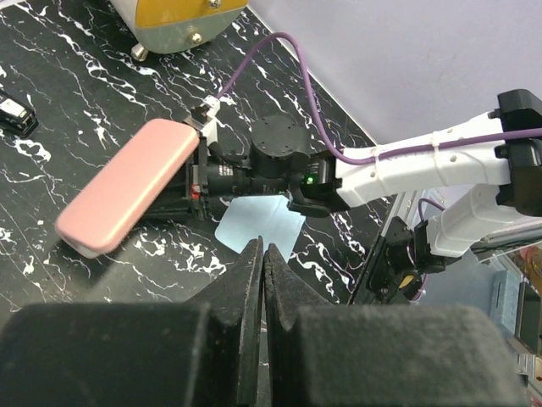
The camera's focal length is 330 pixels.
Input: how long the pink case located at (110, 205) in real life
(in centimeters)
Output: About 16.5 cm.
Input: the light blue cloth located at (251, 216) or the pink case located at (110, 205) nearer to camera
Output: The pink case.
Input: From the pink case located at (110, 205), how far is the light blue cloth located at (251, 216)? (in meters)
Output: About 0.275 m.
